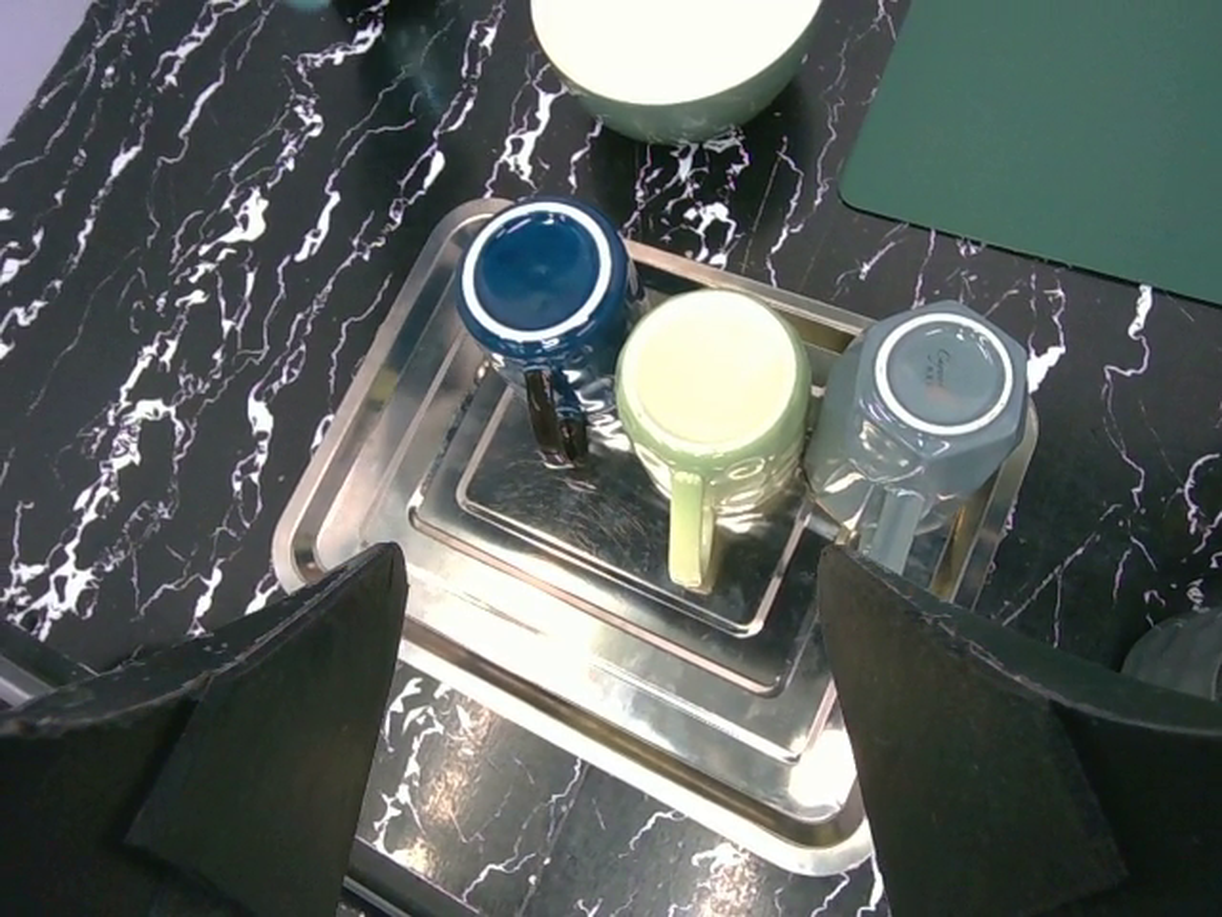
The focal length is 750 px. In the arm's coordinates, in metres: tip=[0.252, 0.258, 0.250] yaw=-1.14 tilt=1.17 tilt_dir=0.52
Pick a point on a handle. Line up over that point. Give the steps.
Handle: at (690, 491)
Where the gripper would land: (717, 639)
Error right in the picture: about -0.002 m
Error up in the picture: about 0.055 m
Picture right, in the arm's axes = (cos(yaw), sin(yaw)) = (cos(-1.14), sin(-1.14)) = (0.418, -0.909)
Picture up, in the arm's axes = (-sin(yaw), cos(yaw)) = (0.909, 0.418)
Move = error right * picture right + error up * picture up = -0.002 * (0.418, -0.909) + 0.055 * (0.909, 0.418) = (0.049, 0.025) m
Target = tip + move = (0.252, 0.258) + (0.049, 0.025) = (0.301, 0.283) m
Distance to move = sqrt(0.049^2 + 0.025^2) = 0.055 m
Lined up before moving (within 0.02 m)? 0.055 >= 0.02, so no
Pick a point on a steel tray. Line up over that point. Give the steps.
Steel tray: at (545, 610)
Where the gripper would land: (717, 639)
Error right in the picture: about -0.088 m
Error up in the picture: about 0.016 m
Picture right, in the arm's axes = (cos(yaw), sin(yaw)) = (cos(-1.14), sin(-1.14)) = (0.418, -0.909)
Picture up, in the arm's axes = (-sin(yaw), cos(yaw)) = (0.909, 0.418)
Move = error right * picture right + error up * picture up = -0.088 * (0.418, -0.909) + 0.016 * (0.909, 0.418) = (-0.022, 0.087) m
Target = tip + move = (0.252, 0.258) + (-0.022, 0.087) = (0.230, 0.345) m
Distance to move = sqrt((-0.022)^2 + 0.087^2) = 0.090 m
Lined up before moving (within 0.02 m)? 0.090 >= 0.02, so no
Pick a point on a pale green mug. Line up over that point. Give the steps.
Pale green mug: at (715, 371)
Where the gripper would land: (717, 639)
Error right in the picture: about 0.011 m
Error up in the picture: about 0.101 m
Picture right, in the arm's axes = (cos(yaw), sin(yaw)) = (cos(-1.14), sin(-1.14)) = (0.418, -0.909)
Picture up, in the arm's axes = (-sin(yaw), cos(yaw)) = (0.909, 0.418)
Move = error right * picture right + error up * picture up = 0.011 * (0.418, -0.909) + 0.101 * (0.909, 0.418) = (0.096, 0.032) m
Target = tip + move = (0.252, 0.258) + (0.096, 0.032) = (0.348, 0.290) m
Distance to move = sqrt(0.096^2 + 0.032^2) = 0.101 m
Lined up before moving (within 0.02 m)? 0.101 >= 0.02, so no
